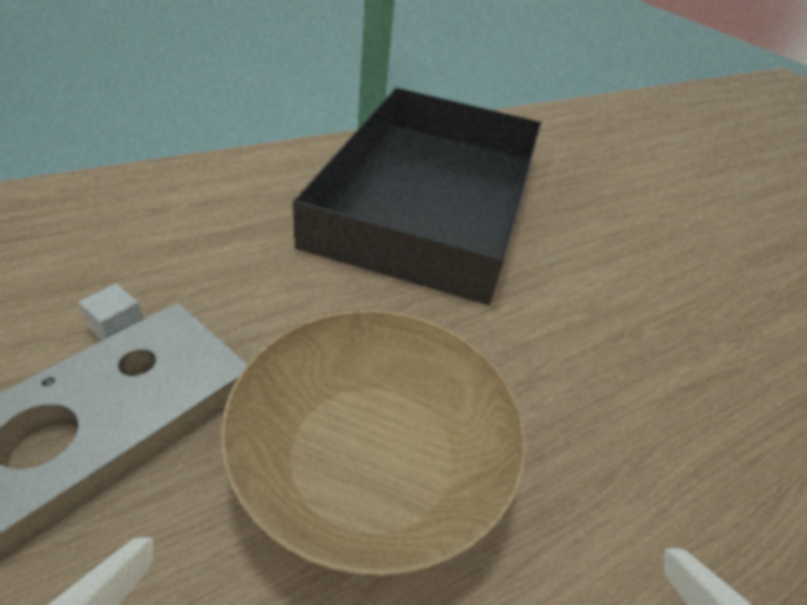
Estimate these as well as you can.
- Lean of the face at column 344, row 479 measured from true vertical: 90 deg
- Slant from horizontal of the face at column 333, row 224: 90 deg
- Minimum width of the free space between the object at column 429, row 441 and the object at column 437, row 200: 0.08 m
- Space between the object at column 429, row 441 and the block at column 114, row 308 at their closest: 0.11 m
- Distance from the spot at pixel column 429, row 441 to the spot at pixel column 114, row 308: 0.23 m
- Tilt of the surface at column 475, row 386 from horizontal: 53 deg
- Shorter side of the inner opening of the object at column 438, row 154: 0.17 m
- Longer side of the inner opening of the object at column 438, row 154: 0.27 m
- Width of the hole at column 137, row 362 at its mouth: 0.02 m
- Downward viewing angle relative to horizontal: 43 deg
